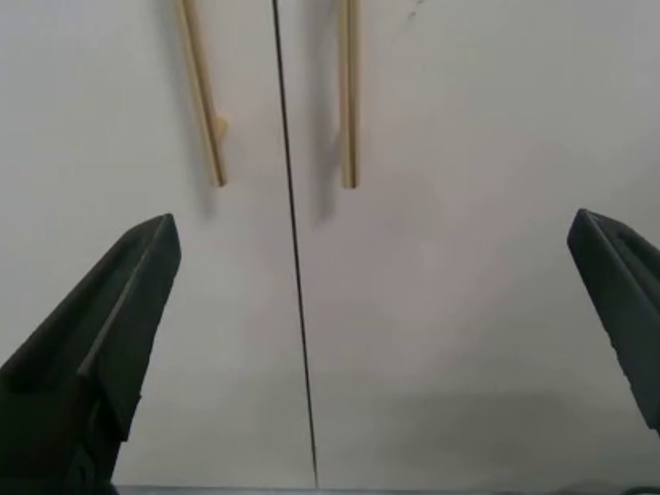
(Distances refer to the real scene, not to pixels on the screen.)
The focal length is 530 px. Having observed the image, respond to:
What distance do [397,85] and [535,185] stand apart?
10.8 cm

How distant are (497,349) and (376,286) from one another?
0.412 ft

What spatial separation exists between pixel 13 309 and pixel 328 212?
25.1 cm

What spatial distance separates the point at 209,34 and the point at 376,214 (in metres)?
0.141

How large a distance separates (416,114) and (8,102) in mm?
219

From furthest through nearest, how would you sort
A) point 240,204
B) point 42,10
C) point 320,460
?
point 320,460 > point 240,204 > point 42,10

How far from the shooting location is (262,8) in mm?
248

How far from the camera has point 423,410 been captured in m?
0.483

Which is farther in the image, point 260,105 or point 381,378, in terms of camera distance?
point 381,378

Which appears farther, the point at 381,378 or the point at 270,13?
the point at 381,378

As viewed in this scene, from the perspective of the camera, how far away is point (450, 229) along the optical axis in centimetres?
33.5

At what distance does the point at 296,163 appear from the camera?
0.997 ft

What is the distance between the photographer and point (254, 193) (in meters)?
0.318

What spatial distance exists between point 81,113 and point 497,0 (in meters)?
0.222

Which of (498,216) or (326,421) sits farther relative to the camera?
(326,421)

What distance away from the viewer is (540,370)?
0.438 metres

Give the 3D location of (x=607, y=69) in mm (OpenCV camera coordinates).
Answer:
(143, -92, 264)

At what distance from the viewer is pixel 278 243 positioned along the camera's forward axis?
0.345 metres

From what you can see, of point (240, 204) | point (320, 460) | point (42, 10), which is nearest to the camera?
point (42, 10)

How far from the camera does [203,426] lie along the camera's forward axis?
502 millimetres

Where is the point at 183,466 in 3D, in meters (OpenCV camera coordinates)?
(-0.157, 0.237, 0.560)

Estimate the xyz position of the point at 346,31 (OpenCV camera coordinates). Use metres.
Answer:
(0.008, -0.104, 0.251)

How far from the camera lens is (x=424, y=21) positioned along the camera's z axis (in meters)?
0.251
